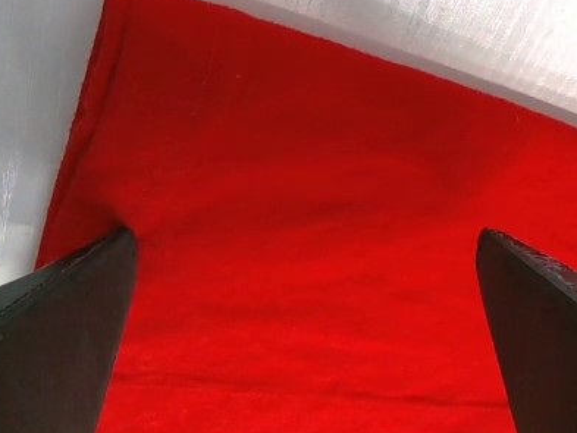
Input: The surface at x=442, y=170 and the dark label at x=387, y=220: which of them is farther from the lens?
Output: Not found.
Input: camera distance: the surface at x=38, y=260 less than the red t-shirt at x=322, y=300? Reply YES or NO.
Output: YES.
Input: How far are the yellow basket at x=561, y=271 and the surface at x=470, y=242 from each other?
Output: Not found.
